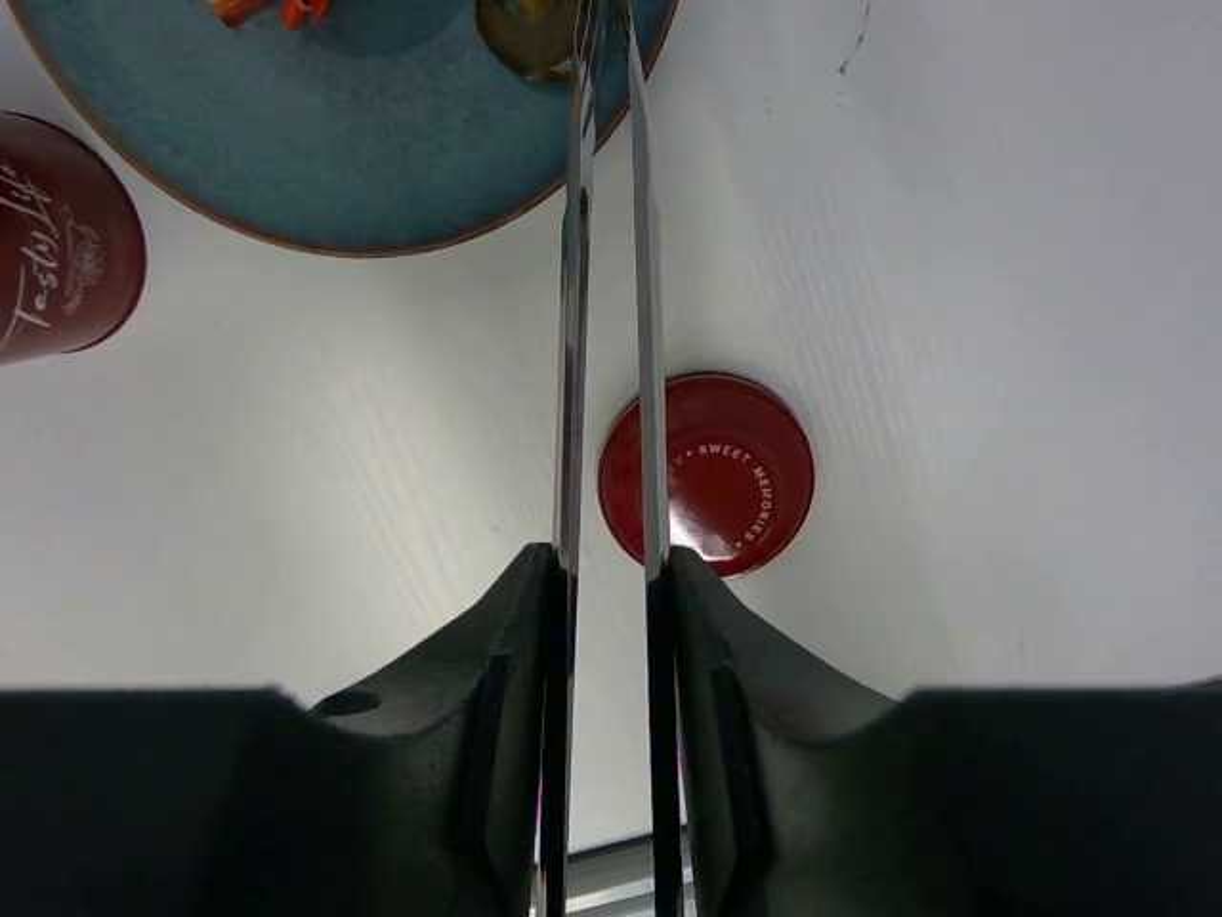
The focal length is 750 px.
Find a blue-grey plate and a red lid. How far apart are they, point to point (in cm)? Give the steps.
Blue-grey plate: pixel (371, 132), depth ≈ 25.3 cm
Red lid: pixel (739, 453), depth ≈ 27.2 cm
Gap across the image ≈ 16.8 cm
Depth gap = 27.2 - 25.3 = 1.9 cm
Straight-line distance = √(gap across the image² + depth gap²) = √(16.8² + 1.9²) = 16.9 cm
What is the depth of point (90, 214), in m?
0.25
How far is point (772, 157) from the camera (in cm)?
26.7
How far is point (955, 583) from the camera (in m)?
0.32
